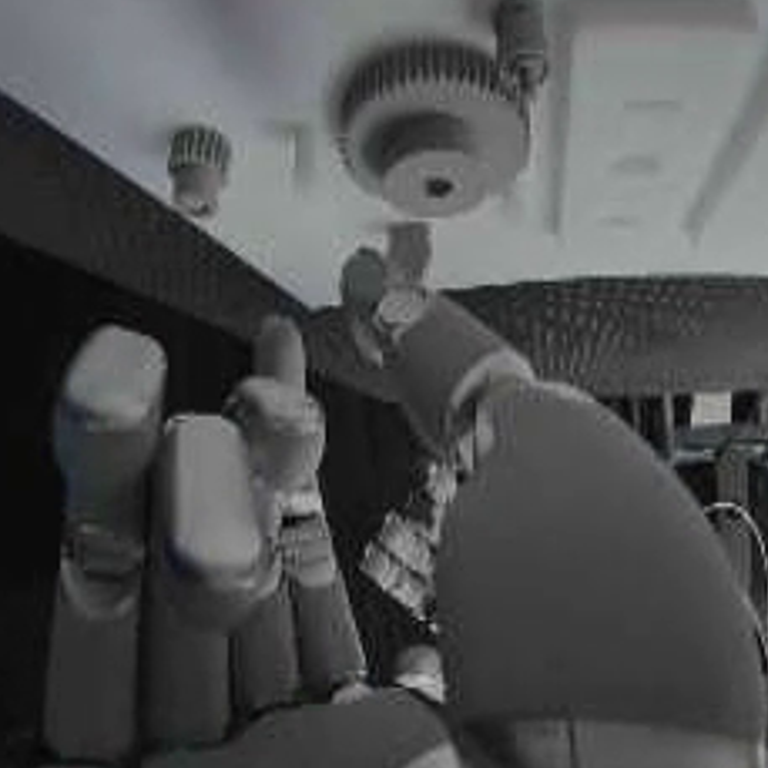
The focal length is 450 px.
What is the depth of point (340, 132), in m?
0.136
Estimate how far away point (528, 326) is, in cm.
33.1
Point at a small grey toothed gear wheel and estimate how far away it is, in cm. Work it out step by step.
Location: (434, 132)
Edges: (434, 45), (434, 216)
Size in pixels = 216 − 45 = 171 px
Physical size ≈ 4.6 cm
Distance = focal length × physical size / size in pixels = 450 × 4.6 / 171 = 12.1 cm
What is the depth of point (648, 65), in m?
0.088
